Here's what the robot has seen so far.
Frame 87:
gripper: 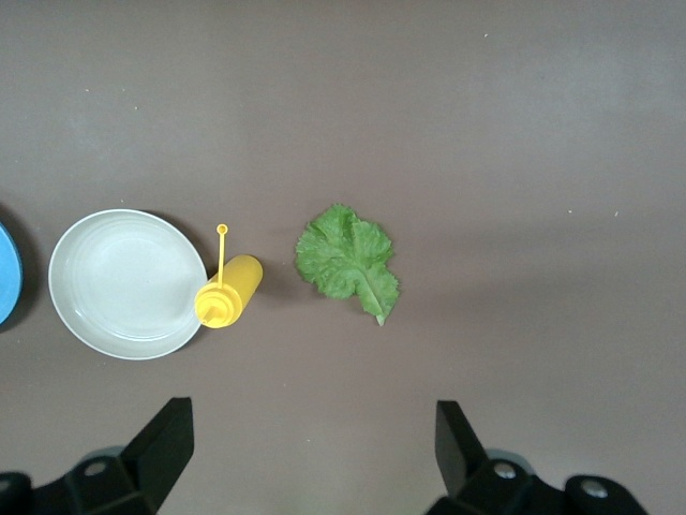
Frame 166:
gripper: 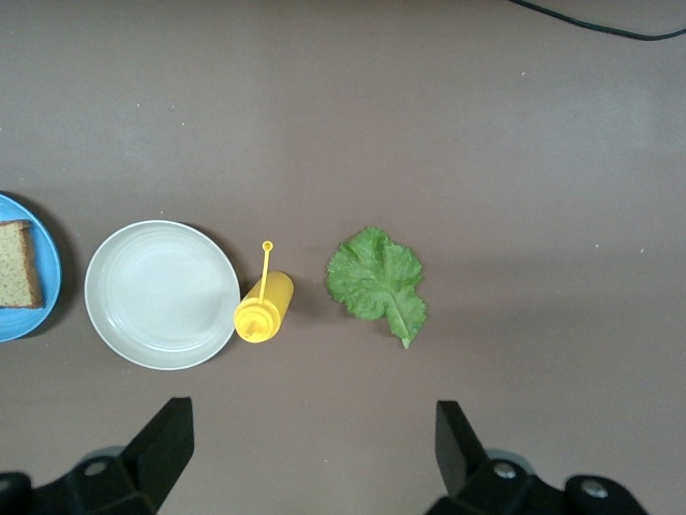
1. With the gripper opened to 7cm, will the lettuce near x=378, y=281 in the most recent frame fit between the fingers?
No
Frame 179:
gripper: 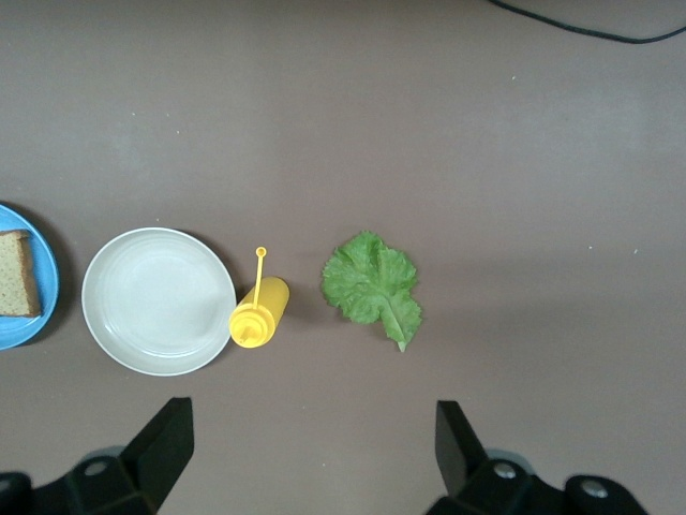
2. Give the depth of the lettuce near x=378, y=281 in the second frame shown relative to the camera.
The range from the camera to the lettuce near x=378, y=281 in the second frame shown is 54.8cm.
